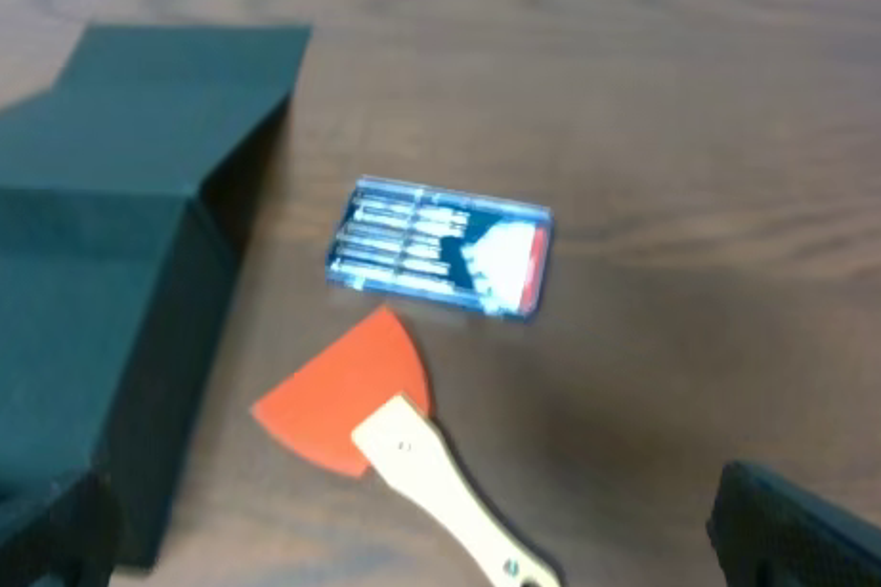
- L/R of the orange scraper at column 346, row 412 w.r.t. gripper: Left
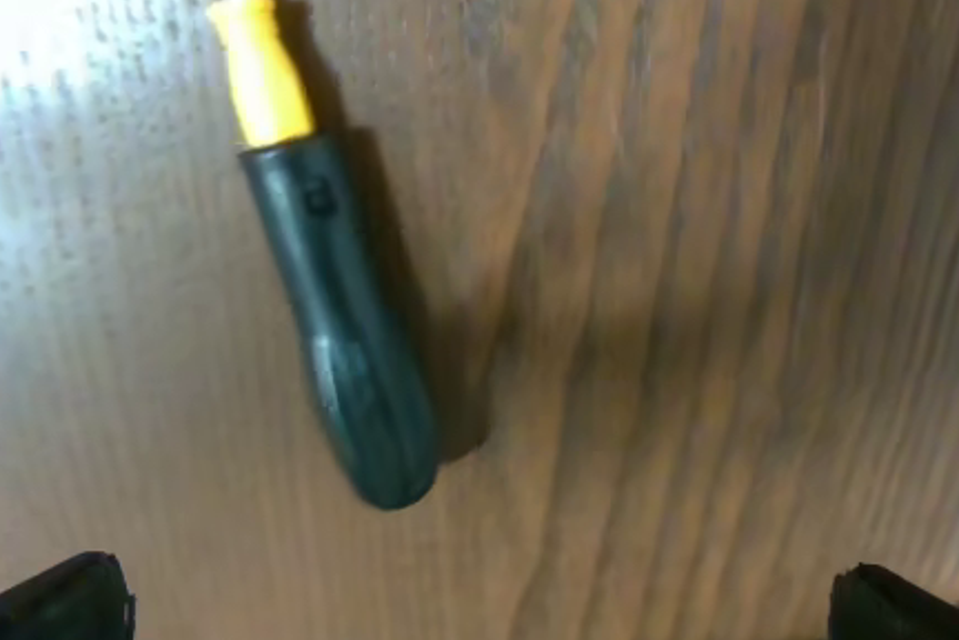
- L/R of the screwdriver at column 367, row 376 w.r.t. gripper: Left
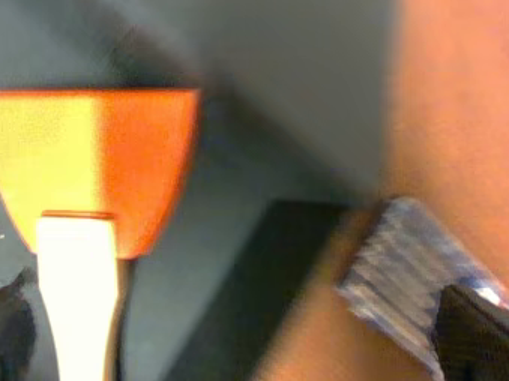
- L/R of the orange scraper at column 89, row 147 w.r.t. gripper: Left
